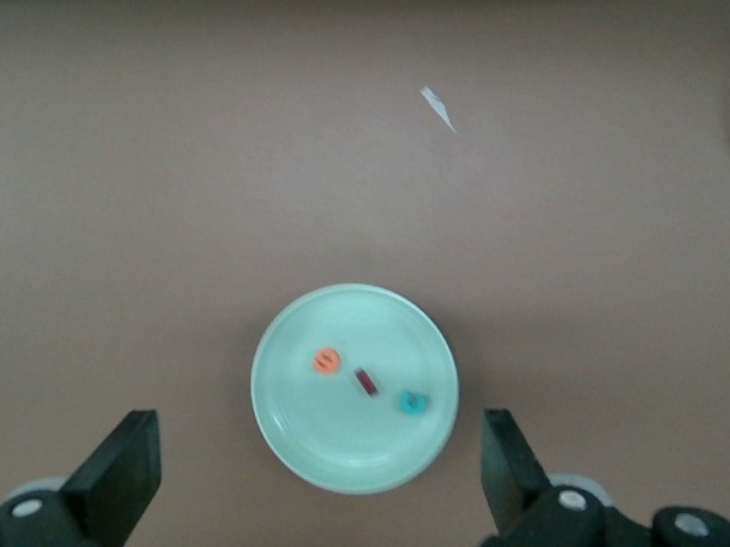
Q1. which way in the cam pic up or down so the jaws face the green plate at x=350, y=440
Reply in plain English.
A1. Aiming the end effector at the green plate requires, in the camera image, a move down.

Q2. tcp to the green plate along the approach axis, how far
Reply in plain English.
A2. Counting only the direction the gripper points, the green plate is ahead of the jaw tips by 35.7cm.

Q3. What lateral correction lines the TCP up with the green plate? Reply in plain English.
A3. The off-center distance of the green plate from the gripper centerline is 0.3cm right.

